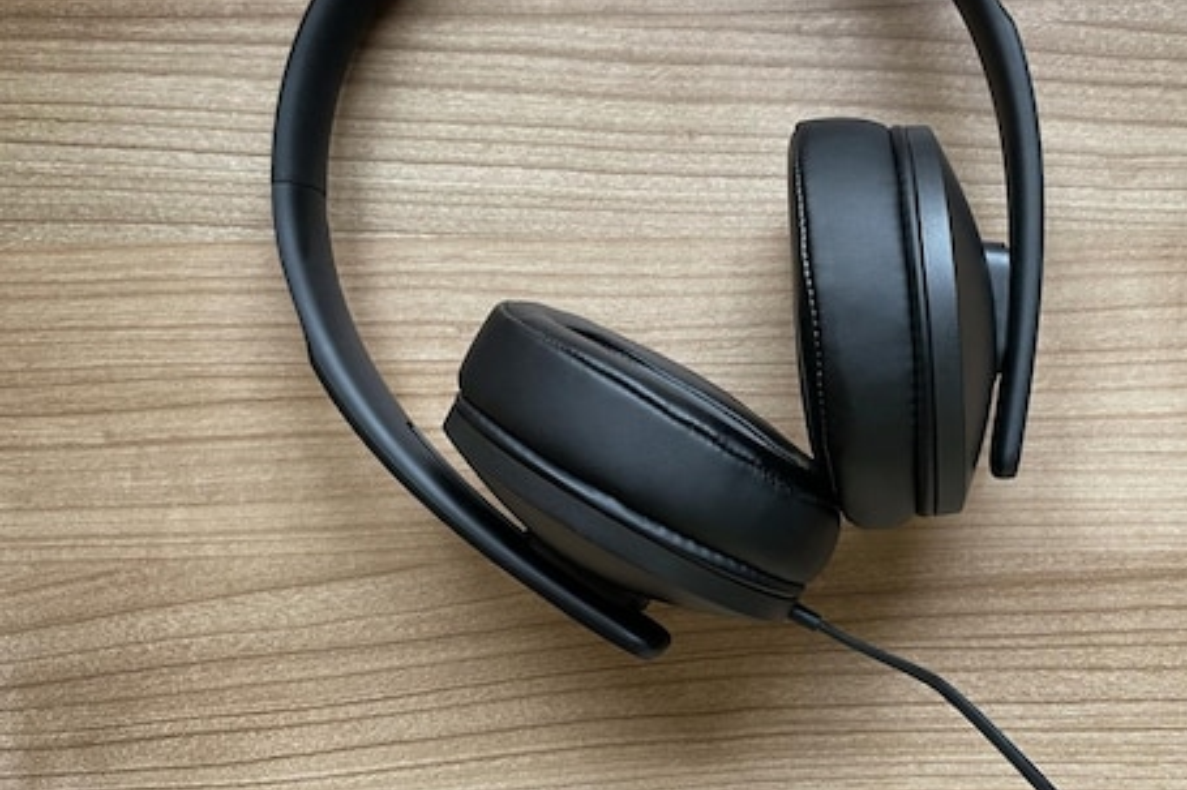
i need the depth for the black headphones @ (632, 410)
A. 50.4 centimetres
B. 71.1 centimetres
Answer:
A.
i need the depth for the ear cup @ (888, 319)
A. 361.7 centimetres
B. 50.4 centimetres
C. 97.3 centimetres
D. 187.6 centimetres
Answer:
B.
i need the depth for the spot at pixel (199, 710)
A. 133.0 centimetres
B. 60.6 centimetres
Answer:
B.
